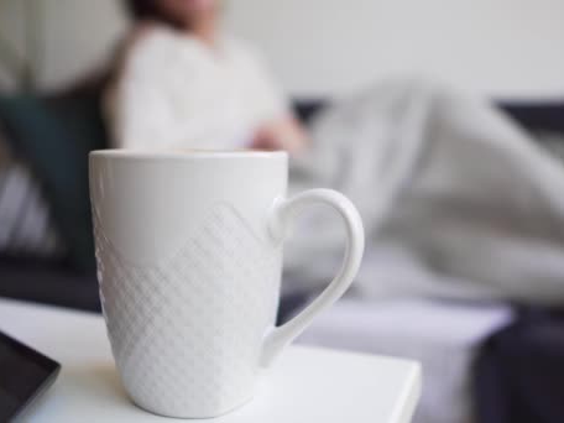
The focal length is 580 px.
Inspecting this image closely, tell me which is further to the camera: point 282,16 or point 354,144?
point 282,16

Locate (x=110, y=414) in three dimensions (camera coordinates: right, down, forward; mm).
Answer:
(-95, 113, 328)

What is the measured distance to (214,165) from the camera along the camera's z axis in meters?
0.28

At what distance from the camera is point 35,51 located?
6.80ft

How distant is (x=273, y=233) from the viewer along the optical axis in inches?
11.9

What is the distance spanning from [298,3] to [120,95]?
771 millimetres

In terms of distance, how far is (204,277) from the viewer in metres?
0.29

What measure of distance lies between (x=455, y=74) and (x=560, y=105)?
0.37 metres

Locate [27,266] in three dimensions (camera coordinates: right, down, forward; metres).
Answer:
(-0.46, 0.10, 1.08)

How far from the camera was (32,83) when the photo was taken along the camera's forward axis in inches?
79.6

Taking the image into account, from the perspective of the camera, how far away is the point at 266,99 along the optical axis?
145 cm

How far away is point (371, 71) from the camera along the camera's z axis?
1642mm

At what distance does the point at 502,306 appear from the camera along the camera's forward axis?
871mm

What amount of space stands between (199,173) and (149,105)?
2.90 ft

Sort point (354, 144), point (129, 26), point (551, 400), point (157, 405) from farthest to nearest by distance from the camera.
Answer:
point (129, 26) → point (354, 144) → point (551, 400) → point (157, 405)

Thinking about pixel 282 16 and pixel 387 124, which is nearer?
pixel 387 124

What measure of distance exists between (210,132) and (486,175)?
551 millimetres

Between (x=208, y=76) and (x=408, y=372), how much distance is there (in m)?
0.98

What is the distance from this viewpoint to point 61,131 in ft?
3.61

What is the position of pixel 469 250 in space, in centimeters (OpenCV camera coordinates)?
(30, 6, 92)

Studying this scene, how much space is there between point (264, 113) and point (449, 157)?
1.77 ft

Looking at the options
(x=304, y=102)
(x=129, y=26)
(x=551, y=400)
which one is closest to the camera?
(x=551, y=400)

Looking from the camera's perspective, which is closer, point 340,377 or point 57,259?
point 340,377
